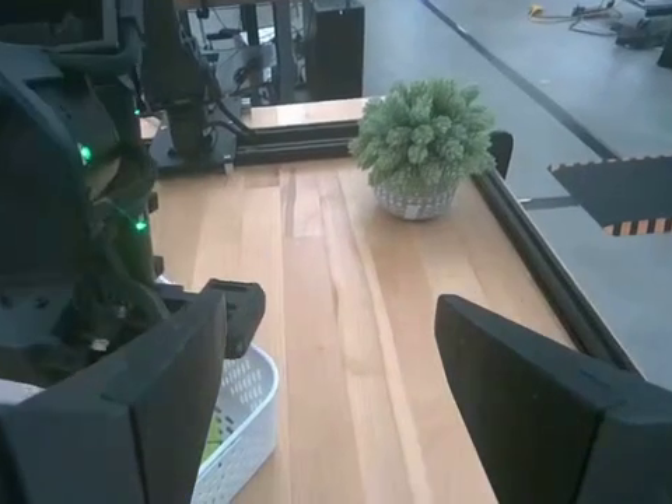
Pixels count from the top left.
From the hand's current position, the potted plant at (420,144) is to the right.
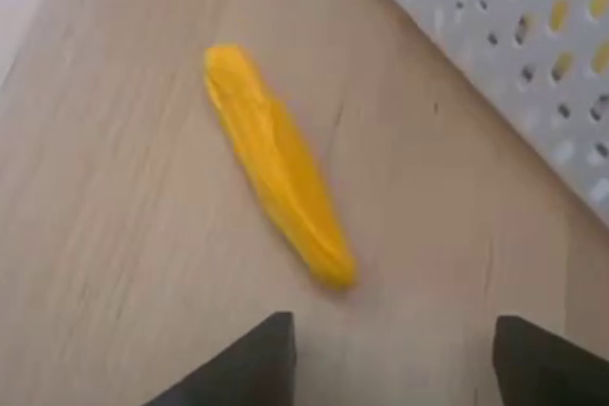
From the hand's current position, the long yellow toy fruit at (270,149) is to the left.
